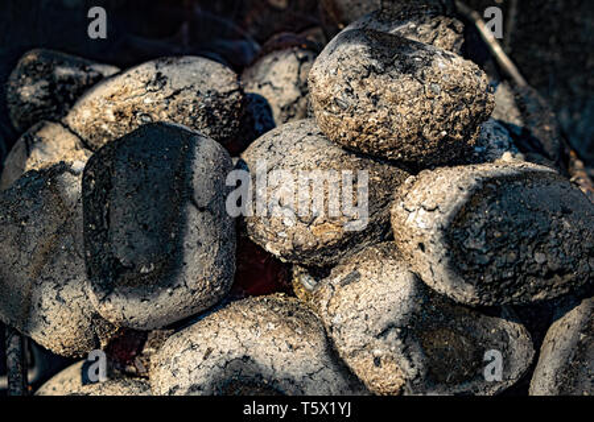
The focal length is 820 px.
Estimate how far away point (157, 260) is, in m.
0.211
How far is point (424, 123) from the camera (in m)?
0.218
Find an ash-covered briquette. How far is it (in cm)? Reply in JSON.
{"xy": [415, 330], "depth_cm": 21.4}
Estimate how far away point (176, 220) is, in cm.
21.2
